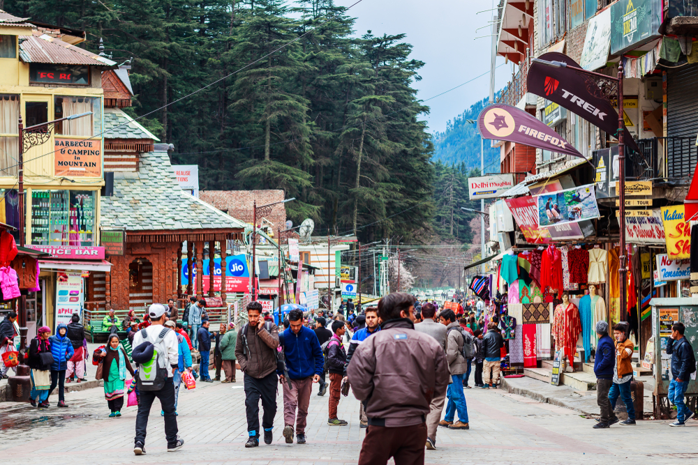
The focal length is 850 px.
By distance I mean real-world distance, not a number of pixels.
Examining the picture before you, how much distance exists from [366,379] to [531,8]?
30.0 metres

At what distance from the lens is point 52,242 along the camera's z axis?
29.4 m

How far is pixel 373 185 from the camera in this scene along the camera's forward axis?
74875 millimetres

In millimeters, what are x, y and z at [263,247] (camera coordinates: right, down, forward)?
(-5929, 1016, 58938)

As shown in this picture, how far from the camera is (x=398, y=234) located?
254 ft

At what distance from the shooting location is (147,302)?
35.7 metres

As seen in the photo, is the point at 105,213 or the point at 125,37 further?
the point at 125,37

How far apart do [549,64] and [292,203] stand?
52106mm

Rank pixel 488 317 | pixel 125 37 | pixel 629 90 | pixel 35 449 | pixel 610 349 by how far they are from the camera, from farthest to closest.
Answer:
pixel 125 37 → pixel 488 317 → pixel 629 90 → pixel 610 349 → pixel 35 449

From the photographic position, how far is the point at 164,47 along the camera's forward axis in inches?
2522

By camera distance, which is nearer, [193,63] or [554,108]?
[554,108]

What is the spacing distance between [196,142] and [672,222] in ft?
188

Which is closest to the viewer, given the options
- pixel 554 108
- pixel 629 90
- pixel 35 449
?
pixel 35 449

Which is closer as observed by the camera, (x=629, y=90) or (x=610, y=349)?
(x=610, y=349)

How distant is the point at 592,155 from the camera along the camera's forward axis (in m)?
20.2

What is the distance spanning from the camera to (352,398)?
18516mm

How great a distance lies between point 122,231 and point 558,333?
674 inches

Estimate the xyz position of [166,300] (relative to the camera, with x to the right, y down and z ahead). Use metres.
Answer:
(-7.44, 2.76, 34.66)

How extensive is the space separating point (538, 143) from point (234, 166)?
54252 mm

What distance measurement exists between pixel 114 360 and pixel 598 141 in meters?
13.2

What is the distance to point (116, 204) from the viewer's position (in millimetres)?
35250

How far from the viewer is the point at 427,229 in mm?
79750

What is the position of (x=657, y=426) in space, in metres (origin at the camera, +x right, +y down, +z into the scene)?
(4.79, 3.01, 13.17)
